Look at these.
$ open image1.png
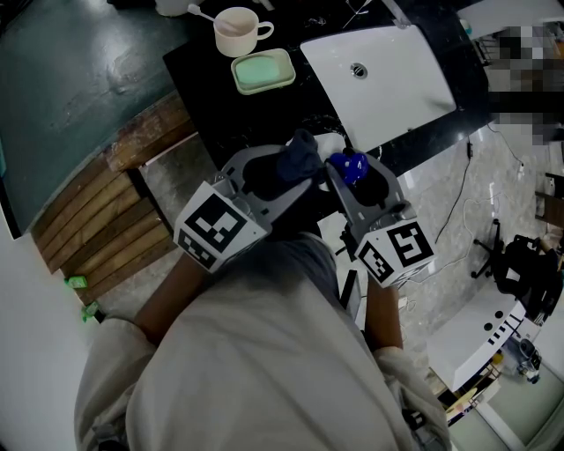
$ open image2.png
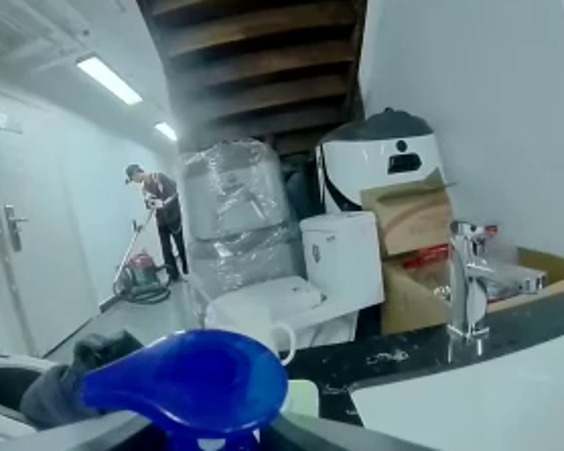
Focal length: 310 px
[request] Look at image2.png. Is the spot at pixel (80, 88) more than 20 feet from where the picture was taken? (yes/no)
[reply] No.
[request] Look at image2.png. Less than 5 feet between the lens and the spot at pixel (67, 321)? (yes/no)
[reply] No.
